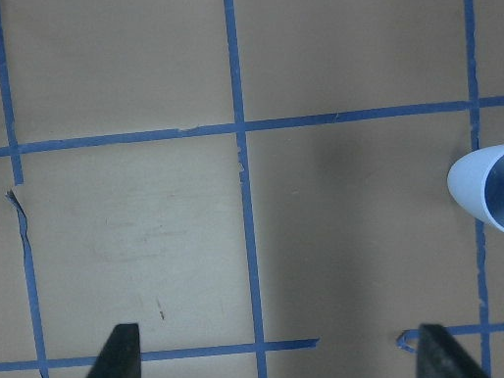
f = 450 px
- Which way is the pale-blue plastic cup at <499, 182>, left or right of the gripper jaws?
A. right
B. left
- A
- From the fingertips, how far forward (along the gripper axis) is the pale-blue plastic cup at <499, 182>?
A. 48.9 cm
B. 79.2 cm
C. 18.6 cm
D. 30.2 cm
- D
